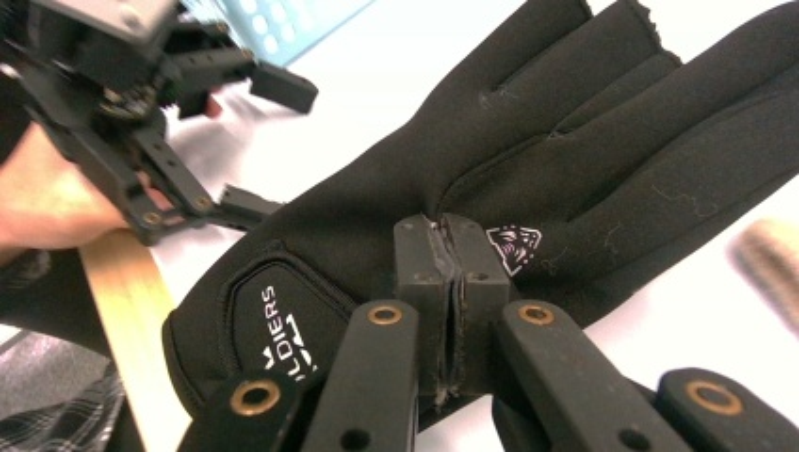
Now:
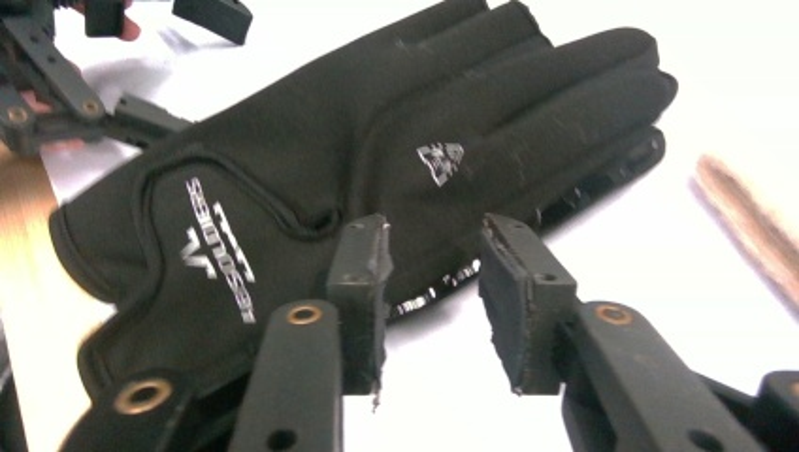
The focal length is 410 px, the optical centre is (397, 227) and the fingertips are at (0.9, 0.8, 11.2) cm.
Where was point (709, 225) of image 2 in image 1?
[754, 298]
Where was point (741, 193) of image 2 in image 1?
[784, 272]
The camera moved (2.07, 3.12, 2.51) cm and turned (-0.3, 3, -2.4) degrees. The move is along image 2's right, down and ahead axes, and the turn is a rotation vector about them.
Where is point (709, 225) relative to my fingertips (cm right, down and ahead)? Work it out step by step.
Same point in image 1: (754, 298)
Lens distortion: small
Without the rotation = (754, 298) rotated by (0.3, -3, 2.4) degrees = (715, 307)
Parallax in y = 307 - 225 = 82 px
Pixels from centre = 307 - 227 = 80 px
Depth = (focal length * move down - pixels from centre * move ahead) / parallax = (410 * 3.12 - 80 * 2.51) / 82 = (1279.2 - 200.8) / 82 = 1078.4 / 82 = 13.2 cm
Right of the camera = (x - centre x) * depth / focal length = (709 - 397) * 13.2 / 410 = 10.0 cm
Down from the camera = (y - centre y) * depth / focal length = (225 - 227) * 13.2 / 410 = -0.1 cm
Offset = (right, down, depth) - fingertips = (10.0, -0.1, 13.2) - (0.9, 0.8, 11.2) = (9.1, -0.9, 2.0) cm
Between the fingers? no
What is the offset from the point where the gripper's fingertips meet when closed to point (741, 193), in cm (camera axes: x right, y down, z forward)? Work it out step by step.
Same point in image 1: (784, 272)
Lens distortion: small
Without the rotation = (784, 272) rotated by (0.3, -3, 2.4) degrees = (743, 283)
Parallax in y = 283 - 193 = 90 px
Pixels from centre = 283 - 227 = 56 px
Depth = (focal length * move down - pixels from centre * move ahead) / parallax = (410 * 3.12 - 56 * 2.51) / 90 = (1279.2 - 140.56) / 90 = 1138.64 / 90 = 12.7 cm
Right of the camera ≈ 10.8 cm
Down from the camera ≈ -1.1 cm
Offset = (right, down, depth) - fingertips = (10.8, -1.1, 12.7) - (0.9, 0.8, 11.2) = (9.9, -1.9, 1.5) cm
Between the fingers? no
